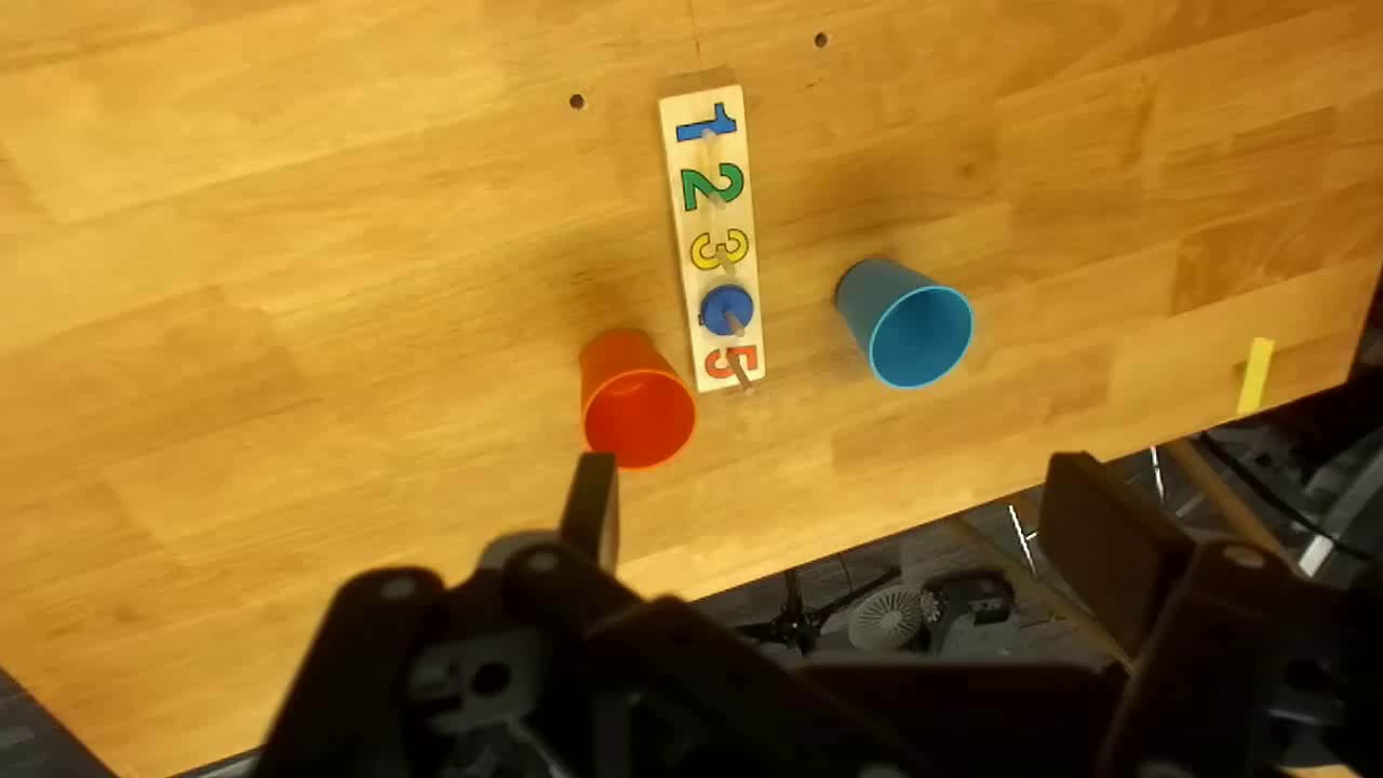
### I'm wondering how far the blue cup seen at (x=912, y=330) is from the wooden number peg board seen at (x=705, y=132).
21.6 cm

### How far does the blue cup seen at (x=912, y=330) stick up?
7.2 cm

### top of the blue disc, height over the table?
2.1 cm

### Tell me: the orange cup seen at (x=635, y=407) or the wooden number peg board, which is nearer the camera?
the wooden number peg board

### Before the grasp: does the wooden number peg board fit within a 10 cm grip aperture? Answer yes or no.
yes

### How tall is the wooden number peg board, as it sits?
2.7 cm

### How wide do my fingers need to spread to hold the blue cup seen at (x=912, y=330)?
7.5 cm

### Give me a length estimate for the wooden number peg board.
21.5 cm

